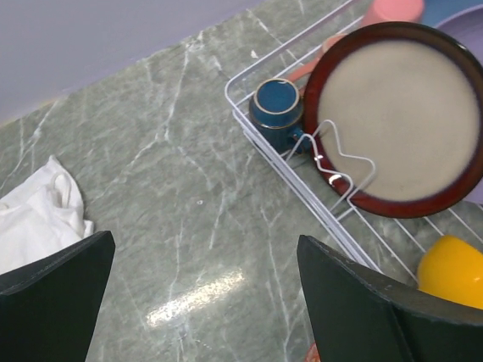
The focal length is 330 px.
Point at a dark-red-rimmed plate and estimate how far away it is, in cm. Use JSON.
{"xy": [415, 116], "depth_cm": 34.8}
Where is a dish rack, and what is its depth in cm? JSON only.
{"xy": [389, 245], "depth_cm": 41.5}
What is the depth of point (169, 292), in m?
0.432
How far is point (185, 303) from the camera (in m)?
0.426
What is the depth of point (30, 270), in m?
0.097
